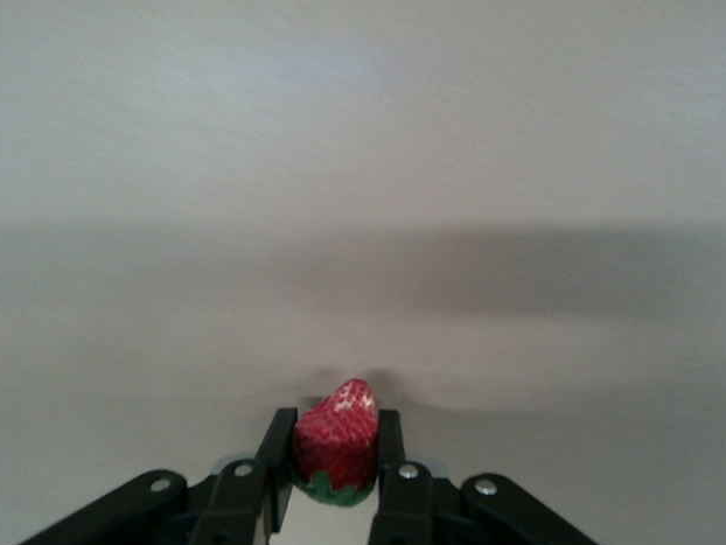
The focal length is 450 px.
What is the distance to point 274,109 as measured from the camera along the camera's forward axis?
0.152 meters

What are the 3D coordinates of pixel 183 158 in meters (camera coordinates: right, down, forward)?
(-0.063, -0.040, 0.159)

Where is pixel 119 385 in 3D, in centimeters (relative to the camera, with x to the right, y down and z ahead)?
(-9.7, 4.5, 18.1)

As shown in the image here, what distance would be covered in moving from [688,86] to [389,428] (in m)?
0.141

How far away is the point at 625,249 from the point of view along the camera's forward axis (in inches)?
5.84

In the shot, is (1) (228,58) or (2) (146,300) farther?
(2) (146,300)

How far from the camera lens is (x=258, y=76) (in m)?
0.150

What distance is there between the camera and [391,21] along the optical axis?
14.2cm

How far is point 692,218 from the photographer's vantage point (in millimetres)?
144

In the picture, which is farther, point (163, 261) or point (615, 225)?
point (163, 261)

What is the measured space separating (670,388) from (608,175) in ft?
0.259

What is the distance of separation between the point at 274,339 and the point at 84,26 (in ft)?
0.411

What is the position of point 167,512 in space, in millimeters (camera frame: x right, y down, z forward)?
(-45, 56, 105)

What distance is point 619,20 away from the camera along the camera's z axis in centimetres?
13.4

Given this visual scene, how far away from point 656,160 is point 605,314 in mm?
53

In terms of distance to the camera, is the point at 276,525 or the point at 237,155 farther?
the point at 237,155

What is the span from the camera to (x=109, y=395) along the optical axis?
0.598ft

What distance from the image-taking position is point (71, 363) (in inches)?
7.12

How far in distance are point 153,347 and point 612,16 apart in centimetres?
19.4

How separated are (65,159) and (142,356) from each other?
0.078m

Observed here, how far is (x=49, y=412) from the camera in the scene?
0.613 ft

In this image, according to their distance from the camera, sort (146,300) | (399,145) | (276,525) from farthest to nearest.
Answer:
1. (146,300)
2. (399,145)
3. (276,525)

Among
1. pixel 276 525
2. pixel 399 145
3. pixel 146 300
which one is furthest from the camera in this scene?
pixel 146 300
